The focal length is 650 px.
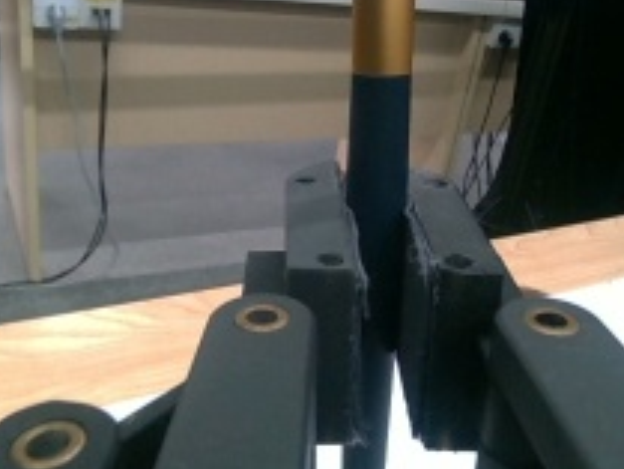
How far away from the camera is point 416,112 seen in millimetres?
1822

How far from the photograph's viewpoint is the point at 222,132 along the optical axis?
1590 mm

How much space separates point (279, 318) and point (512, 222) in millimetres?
1541

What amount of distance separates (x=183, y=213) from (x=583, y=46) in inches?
47.39

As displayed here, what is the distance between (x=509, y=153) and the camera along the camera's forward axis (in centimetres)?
151.2

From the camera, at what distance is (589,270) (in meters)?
0.502

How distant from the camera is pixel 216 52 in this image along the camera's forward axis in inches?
58.18

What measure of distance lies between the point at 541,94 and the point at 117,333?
1.269 metres

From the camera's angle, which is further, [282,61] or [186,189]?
[186,189]

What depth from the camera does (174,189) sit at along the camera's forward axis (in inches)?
83.97

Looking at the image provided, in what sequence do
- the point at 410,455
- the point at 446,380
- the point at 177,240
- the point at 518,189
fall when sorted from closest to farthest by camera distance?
the point at 446,380, the point at 410,455, the point at 518,189, the point at 177,240

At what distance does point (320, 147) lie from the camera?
8.348 ft

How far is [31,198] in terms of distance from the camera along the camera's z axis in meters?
1.500

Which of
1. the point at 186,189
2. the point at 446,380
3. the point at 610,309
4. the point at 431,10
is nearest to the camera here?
the point at 446,380

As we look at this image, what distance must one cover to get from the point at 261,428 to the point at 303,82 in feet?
5.286

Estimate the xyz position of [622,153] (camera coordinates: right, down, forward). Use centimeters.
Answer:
(62.4, -16.2, 130.5)

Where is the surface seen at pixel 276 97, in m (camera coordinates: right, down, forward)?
(-0.090, -0.343, 1.610)

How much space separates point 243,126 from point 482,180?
29.36 inches

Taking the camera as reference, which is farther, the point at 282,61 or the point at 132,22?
the point at 282,61

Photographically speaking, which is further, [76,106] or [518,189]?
[518,189]

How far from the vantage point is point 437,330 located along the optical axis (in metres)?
0.082

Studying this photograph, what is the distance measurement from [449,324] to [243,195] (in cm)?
208.9

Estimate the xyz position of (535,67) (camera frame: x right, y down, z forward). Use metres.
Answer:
(0.493, -0.369, 1.424)
